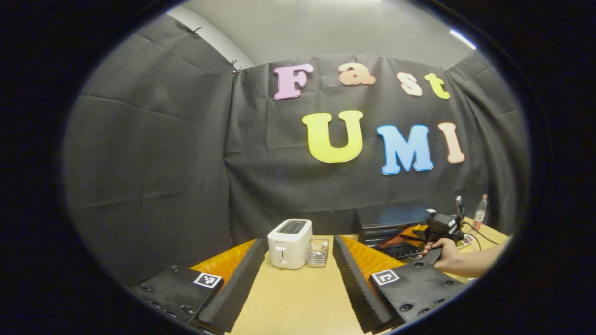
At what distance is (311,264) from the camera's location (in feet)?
1.725

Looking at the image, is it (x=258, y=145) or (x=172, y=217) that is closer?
(x=172, y=217)

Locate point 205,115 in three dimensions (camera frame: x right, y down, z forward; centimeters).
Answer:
(-56.1, -36.2, 79.4)

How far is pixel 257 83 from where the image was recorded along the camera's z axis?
105.3 centimetres

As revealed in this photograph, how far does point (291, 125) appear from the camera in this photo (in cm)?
95.0

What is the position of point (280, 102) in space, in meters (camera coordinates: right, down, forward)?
(-0.117, -0.509, 0.992)

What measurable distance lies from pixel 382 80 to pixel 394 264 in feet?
4.078

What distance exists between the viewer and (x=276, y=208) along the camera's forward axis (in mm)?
916

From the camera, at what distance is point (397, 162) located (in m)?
0.796

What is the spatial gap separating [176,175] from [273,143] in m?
0.600

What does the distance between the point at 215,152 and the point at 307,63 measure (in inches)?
40.61

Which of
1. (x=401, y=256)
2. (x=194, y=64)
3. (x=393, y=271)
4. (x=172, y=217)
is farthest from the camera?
(x=194, y=64)

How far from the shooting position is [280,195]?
3.000ft

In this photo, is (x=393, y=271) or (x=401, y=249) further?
(x=401, y=249)

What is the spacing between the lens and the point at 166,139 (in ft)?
1.768

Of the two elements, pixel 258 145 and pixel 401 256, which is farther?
pixel 258 145

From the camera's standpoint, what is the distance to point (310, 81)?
97.2 centimetres

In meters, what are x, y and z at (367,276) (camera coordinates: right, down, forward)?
(0.045, 0.078, 0.069)

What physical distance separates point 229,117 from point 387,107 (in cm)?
109.5

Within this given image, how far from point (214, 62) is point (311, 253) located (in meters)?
1.514

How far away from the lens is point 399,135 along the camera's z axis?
2.660 feet

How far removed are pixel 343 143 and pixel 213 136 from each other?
78.6 centimetres

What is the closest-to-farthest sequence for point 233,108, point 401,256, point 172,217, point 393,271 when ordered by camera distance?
point 393,271 → point 401,256 → point 172,217 → point 233,108
